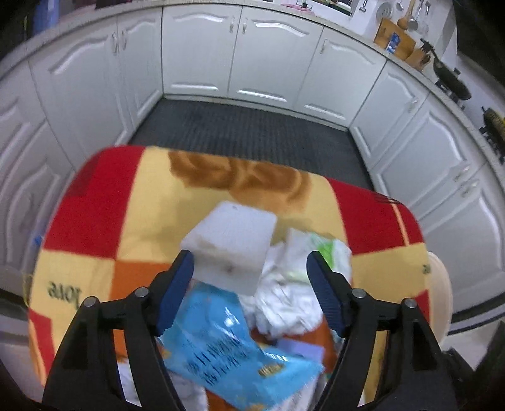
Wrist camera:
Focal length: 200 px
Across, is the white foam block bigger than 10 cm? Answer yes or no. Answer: no
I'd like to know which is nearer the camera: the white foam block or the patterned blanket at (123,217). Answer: the white foam block
